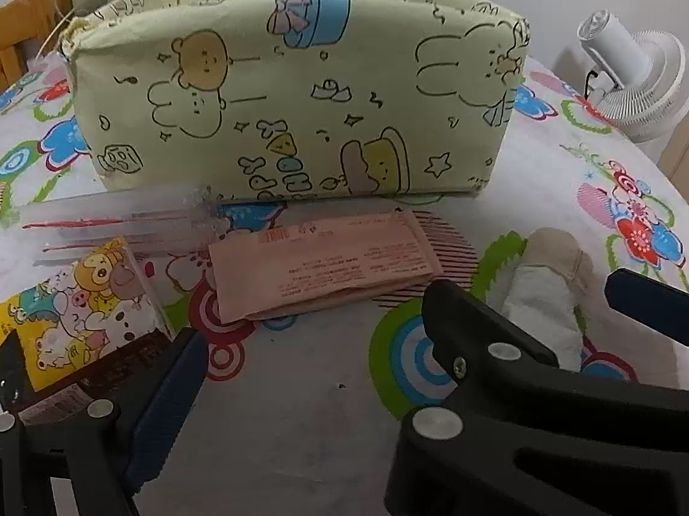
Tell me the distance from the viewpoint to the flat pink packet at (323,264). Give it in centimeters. 14.6 centimeters
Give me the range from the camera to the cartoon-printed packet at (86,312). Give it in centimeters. 10.7 centimeters
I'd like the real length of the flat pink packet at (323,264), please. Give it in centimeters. 9.1 centimeters
